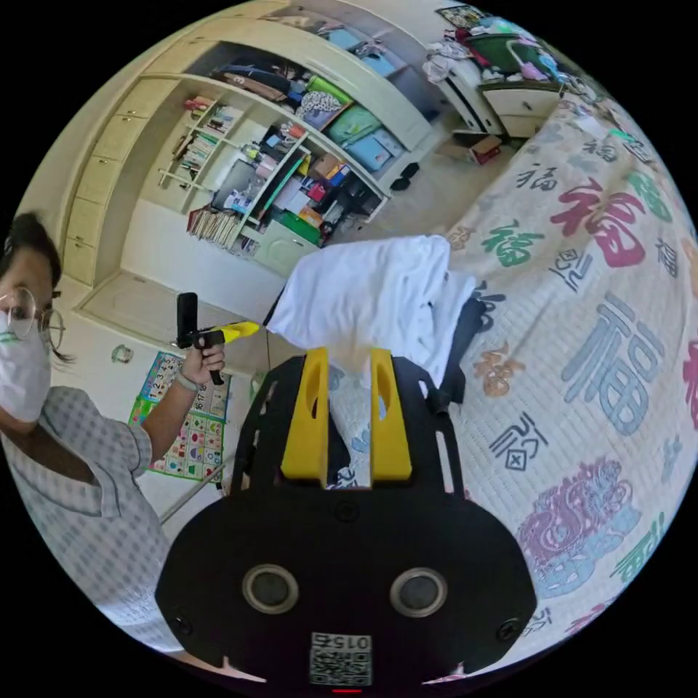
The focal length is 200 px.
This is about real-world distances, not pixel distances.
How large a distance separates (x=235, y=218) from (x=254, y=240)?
0.745ft

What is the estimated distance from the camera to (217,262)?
1.632 m

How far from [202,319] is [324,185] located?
1713 millimetres

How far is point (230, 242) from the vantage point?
49.03 inches

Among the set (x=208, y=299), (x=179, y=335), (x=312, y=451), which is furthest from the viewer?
(x=208, y=299)

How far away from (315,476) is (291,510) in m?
0.015

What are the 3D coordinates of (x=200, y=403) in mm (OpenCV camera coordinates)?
(-1008, 332, 1160)

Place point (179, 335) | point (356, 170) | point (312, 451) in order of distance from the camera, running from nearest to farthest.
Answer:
point (312, 451) → point (179, 335) → point (356, 170)

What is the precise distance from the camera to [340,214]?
153.6 cm

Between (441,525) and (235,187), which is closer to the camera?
(441,525)

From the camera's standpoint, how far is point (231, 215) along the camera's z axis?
115.6cm

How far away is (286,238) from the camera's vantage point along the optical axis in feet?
4.410

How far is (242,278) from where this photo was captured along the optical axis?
1.803 m

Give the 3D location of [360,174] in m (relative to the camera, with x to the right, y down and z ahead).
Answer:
(0.087, -1.299, 1.141)

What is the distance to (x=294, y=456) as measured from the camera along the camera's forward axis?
63 millimetres

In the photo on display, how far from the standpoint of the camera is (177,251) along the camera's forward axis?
1.423 m

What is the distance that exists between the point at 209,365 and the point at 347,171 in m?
1.557

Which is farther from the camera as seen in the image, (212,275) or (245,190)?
(212,275)

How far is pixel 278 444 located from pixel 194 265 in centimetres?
230.2

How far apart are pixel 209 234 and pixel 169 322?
2.853 ft

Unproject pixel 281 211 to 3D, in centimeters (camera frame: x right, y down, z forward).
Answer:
(-53.2, -114.4, 135.8)

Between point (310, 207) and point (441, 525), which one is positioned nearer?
point (441, 525)

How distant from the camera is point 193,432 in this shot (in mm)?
978
